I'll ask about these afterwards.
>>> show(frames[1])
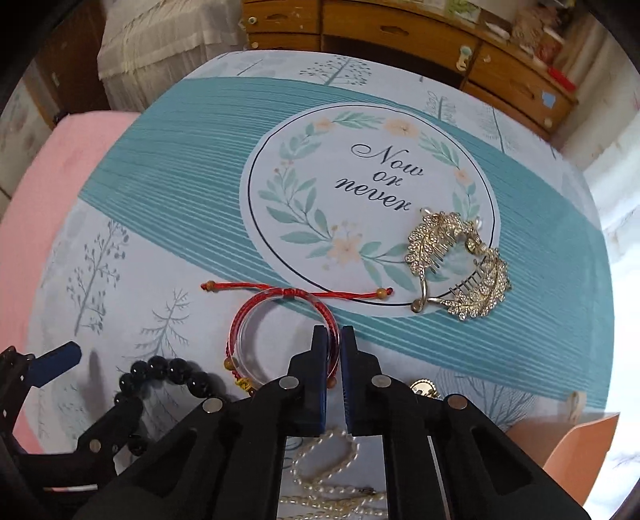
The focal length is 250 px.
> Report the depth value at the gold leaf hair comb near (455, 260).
148 mm.
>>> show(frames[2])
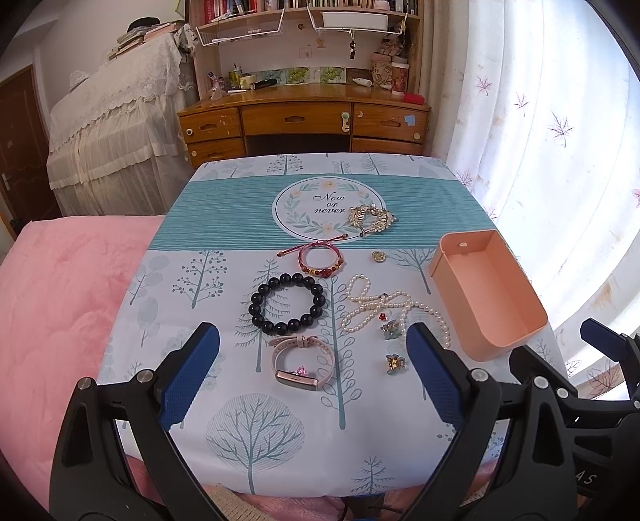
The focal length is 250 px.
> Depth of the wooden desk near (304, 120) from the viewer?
972 mm.
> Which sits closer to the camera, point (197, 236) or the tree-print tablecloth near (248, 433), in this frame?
The tree-print tablecloth near (248, 433).
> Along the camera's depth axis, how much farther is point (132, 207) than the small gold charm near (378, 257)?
882 mm.
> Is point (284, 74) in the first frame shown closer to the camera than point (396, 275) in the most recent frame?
Yes.
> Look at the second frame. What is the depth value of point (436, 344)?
90 mm.
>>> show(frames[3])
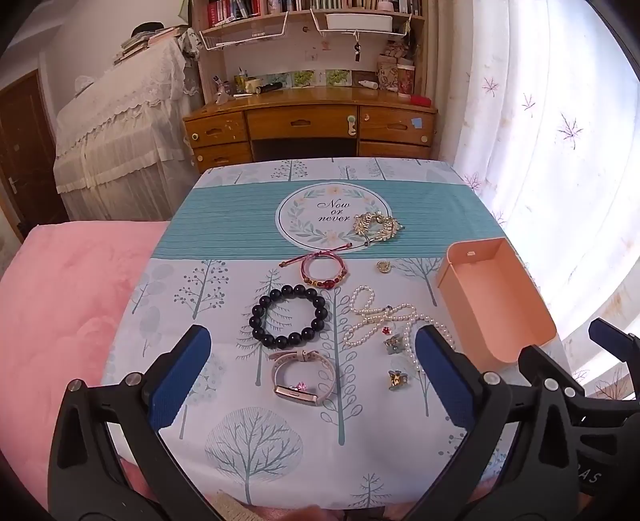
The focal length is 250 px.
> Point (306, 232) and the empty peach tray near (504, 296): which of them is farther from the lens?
Point (306, 232).
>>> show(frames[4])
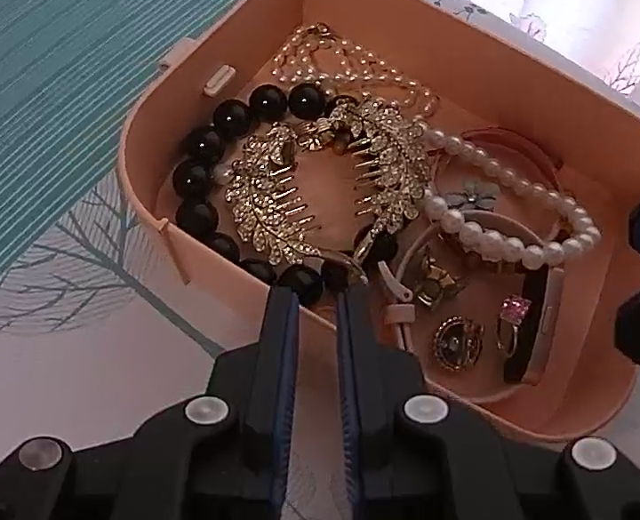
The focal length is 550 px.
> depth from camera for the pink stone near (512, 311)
176 mm.
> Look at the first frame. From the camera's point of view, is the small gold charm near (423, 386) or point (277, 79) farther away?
Point (277, 79).
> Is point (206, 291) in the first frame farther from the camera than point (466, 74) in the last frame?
No.
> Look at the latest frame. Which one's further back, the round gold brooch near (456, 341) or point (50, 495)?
The round gold brooch near (456, 341).
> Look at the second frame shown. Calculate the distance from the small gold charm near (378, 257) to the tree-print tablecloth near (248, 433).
282 mm.
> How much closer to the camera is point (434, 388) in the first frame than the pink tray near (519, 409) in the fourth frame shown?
64 mm.
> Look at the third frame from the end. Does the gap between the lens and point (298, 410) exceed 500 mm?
No.
